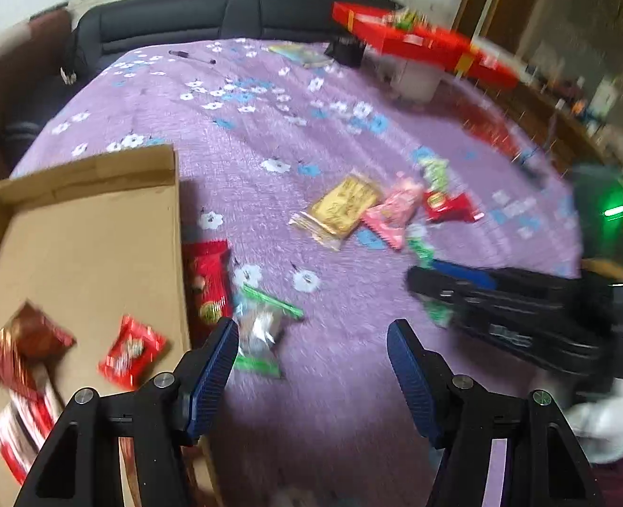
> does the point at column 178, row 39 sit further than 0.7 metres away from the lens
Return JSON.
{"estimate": true}
